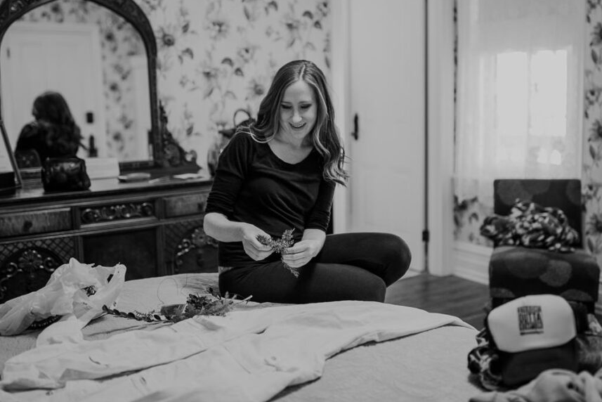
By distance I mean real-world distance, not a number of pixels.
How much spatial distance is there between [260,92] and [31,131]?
1.37 m

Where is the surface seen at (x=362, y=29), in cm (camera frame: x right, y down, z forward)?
(44, -124, 509)

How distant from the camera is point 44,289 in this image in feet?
6.34

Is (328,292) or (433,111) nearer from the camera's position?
(328,292)

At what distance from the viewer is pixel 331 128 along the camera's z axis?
2.47 meters

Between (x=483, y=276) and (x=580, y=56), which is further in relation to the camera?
(x=483, y=276)

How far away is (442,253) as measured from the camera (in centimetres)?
476

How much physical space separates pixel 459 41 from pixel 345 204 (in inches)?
50.1

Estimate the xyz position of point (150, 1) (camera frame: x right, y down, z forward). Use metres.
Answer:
(-0.82, -1.09, 3.82)

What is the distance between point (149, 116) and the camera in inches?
153

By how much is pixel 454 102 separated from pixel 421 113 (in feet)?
0.74

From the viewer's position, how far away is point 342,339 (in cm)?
171

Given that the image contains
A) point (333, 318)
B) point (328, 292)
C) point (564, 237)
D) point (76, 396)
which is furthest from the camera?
point (564, 237)

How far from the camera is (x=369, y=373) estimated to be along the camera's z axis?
1569 millimetres

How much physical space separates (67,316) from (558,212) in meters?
2.75

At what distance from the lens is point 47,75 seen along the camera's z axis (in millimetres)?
3538

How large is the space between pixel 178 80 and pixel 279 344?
2.60 m

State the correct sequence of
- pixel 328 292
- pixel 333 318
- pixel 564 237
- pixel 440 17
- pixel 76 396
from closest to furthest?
pixel 76 396 → pixel 333 318 → pixel 328 292 → pixel 564 237 → pixel 440 17

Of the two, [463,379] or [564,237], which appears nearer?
[463,379]

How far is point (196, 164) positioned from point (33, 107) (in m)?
0.96

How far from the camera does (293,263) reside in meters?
2.17

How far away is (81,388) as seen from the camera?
1454 mm

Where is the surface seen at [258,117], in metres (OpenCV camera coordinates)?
(-0.15, -0.29, 2.47)
